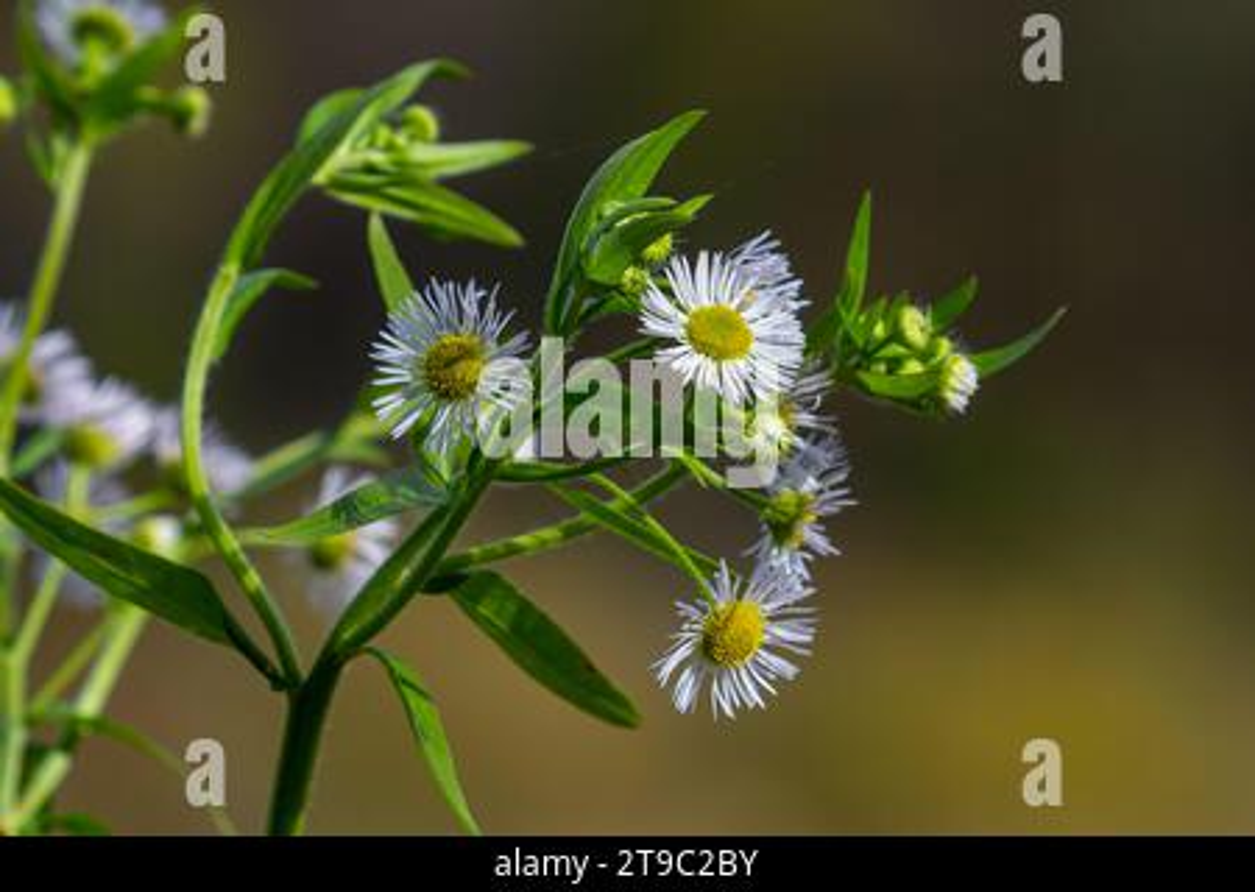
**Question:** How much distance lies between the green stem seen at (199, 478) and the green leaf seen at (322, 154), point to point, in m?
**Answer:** 0.037

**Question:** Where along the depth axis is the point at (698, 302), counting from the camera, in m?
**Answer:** 0.256

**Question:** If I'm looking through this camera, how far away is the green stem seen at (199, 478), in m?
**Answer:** 0.276

